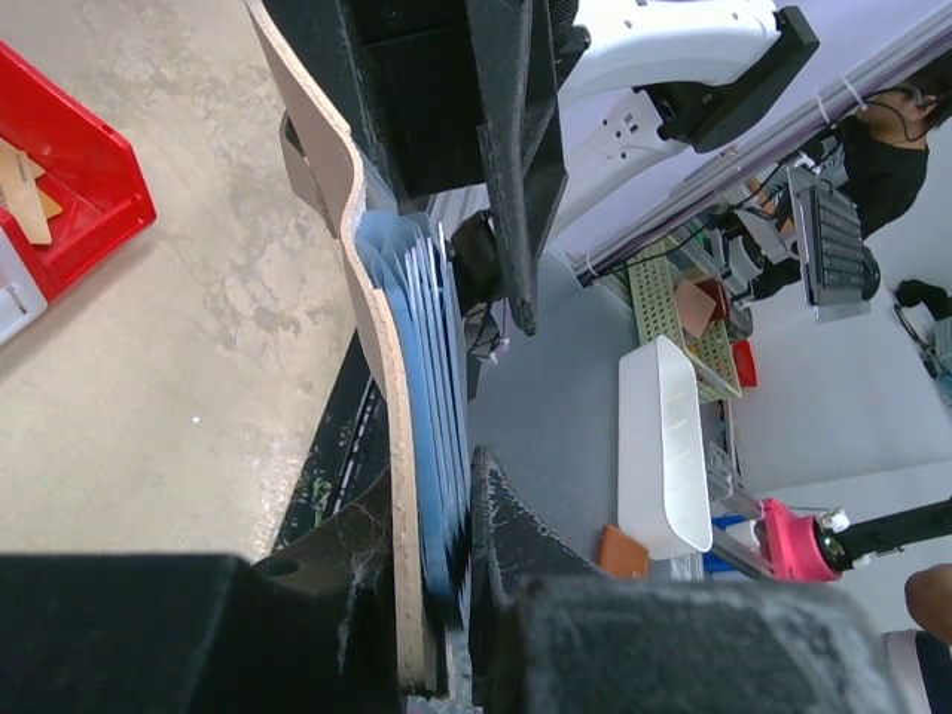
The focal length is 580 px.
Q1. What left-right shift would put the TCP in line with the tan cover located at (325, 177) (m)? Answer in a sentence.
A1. The arm's lateral step to align the jaws with the tan cover located at (325, 177) is 0.025 m left.

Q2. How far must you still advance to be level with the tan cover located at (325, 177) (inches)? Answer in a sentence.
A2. The gripper's remaining advance to be level with the tan cover located at (325, 177) is 1.1 in.

